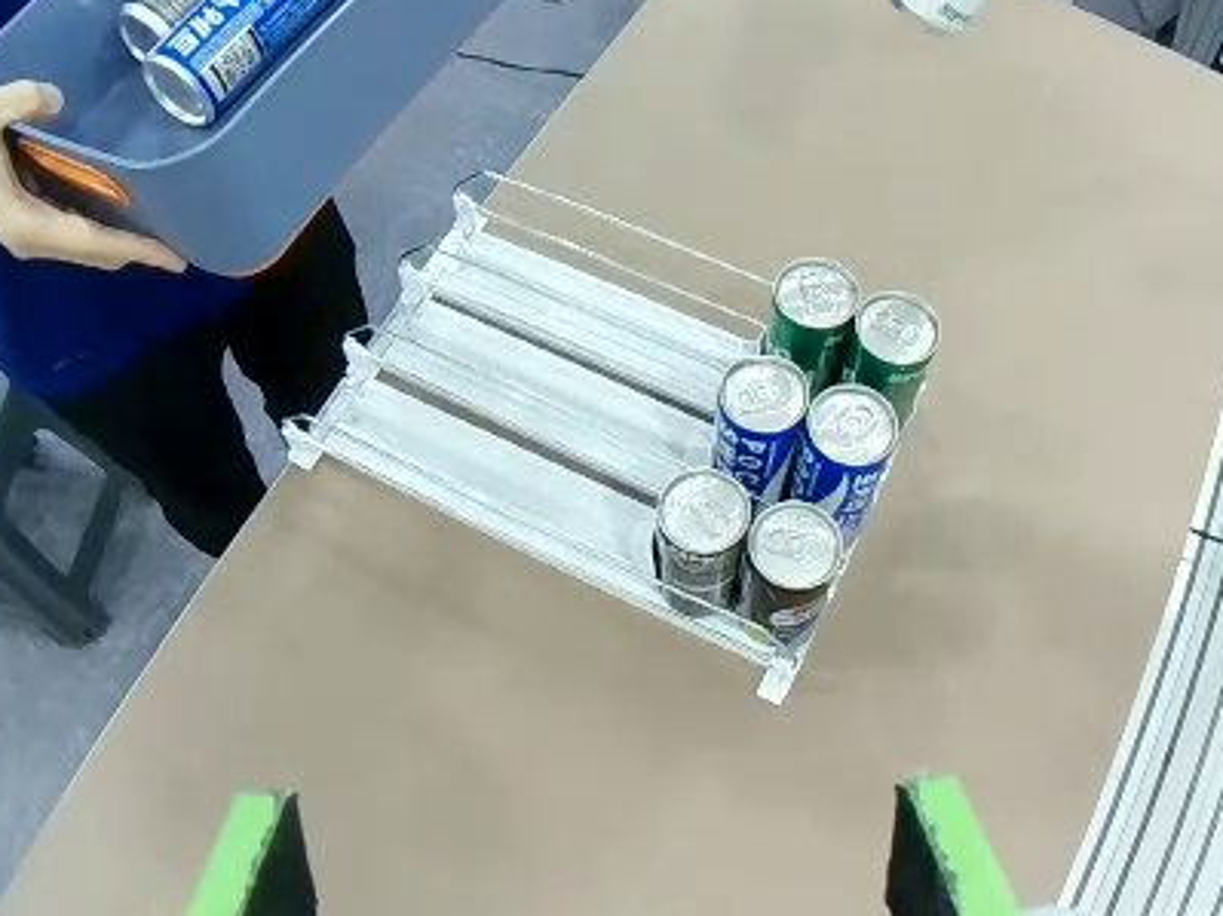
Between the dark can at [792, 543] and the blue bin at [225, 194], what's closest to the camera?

blue bin

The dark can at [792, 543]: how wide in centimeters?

4.9

